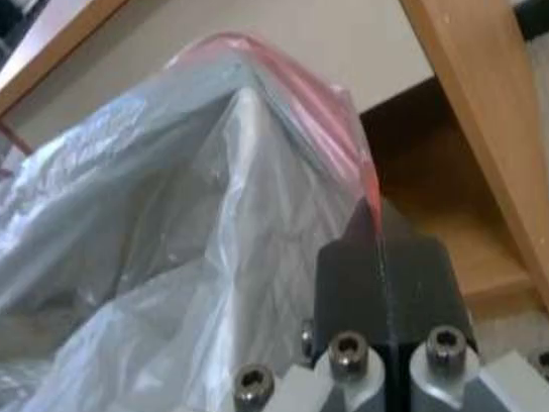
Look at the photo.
- the spot at 84,69 observed depth: 42.3 cm.
- the spot at 512,25 depth estimate: 61.2 cm.
- the spot at 528,218-the spot at 389,55 closer to camera: The spot at 389,55.
